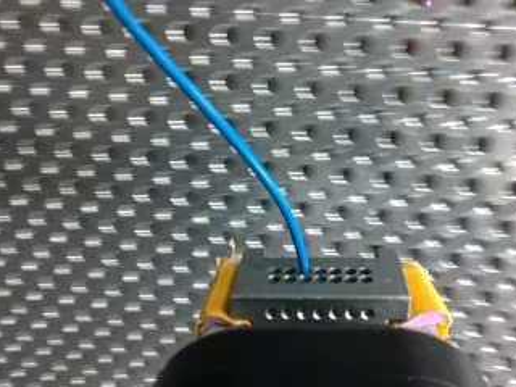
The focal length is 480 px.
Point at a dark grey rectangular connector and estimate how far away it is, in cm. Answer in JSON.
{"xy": [352, 294], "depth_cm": 11.0}
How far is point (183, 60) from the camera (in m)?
0.224
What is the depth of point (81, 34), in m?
0.225
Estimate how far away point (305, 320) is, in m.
0.112
